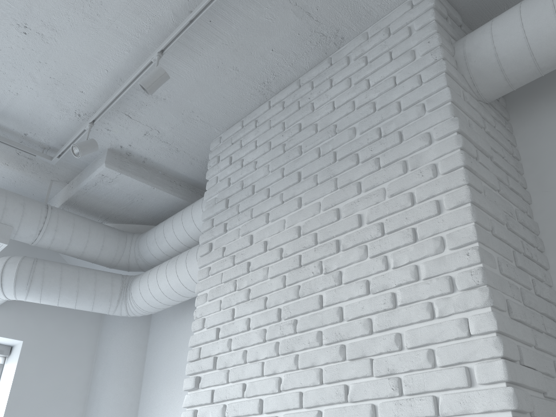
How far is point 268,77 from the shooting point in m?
2.85

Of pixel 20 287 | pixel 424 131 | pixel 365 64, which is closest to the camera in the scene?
pixel 424 131

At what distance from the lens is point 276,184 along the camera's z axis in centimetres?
263

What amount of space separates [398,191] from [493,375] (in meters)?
0.77

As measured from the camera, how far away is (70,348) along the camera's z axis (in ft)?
13.4

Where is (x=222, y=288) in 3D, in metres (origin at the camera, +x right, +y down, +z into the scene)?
(-0.29, 0.42, 2.67)

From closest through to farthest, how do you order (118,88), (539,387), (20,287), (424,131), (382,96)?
(539,387) → (424,131) → (382,96) → (118,88) → (20,287)

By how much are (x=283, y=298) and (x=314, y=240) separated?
11.7 inches

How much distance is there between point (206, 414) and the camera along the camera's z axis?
239 cm

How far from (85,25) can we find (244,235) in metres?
1.34

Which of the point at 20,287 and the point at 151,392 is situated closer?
the point at 20,287

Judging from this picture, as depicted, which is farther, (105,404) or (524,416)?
(105,404)

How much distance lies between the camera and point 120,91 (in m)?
2.84

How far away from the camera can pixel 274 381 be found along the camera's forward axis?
2135 millimetres

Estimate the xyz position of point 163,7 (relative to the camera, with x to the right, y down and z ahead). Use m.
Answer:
(-0.55, -0.97, 2.45)

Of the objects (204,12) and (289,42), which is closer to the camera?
(204,12)

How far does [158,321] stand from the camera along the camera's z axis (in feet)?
13.9

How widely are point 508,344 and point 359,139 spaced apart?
1.09 metres

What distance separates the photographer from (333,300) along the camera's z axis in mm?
2052

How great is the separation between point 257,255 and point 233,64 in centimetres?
106

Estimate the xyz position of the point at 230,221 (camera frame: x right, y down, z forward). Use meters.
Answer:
(-0.27, 0.07, 2.83)

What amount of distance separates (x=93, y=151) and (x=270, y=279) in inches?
56.3

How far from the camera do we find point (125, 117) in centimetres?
318
